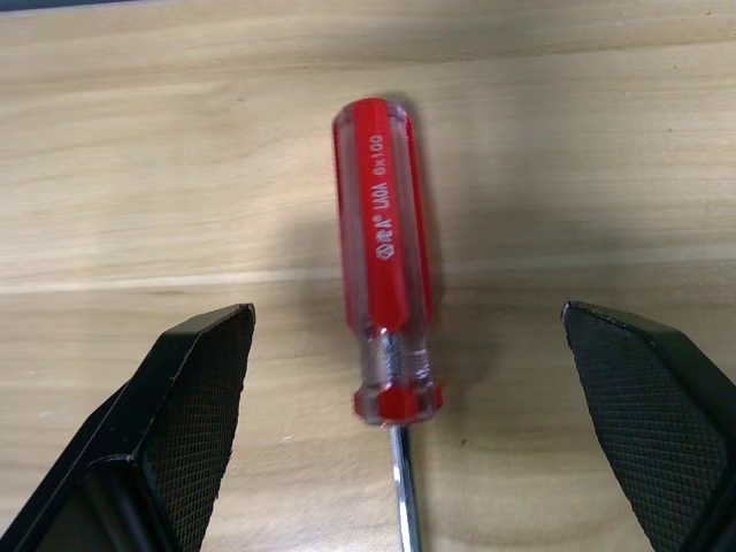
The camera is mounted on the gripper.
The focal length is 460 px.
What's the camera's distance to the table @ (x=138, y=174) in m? 0.151 m
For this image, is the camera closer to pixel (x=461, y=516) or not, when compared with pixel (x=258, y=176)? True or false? true
